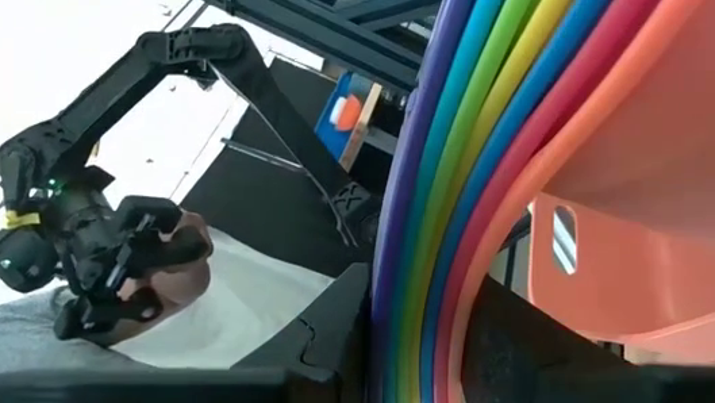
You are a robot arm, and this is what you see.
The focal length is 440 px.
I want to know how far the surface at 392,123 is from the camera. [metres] 2.640 m.
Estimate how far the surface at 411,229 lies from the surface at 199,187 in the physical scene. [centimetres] I'd say 301.9 cm.
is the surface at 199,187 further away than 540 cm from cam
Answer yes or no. no
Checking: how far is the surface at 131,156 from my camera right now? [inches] That's 126.7 in.
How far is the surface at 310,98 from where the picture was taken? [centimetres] Estimated at 315.1 cm.
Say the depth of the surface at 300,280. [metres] Close to 2.774 m.
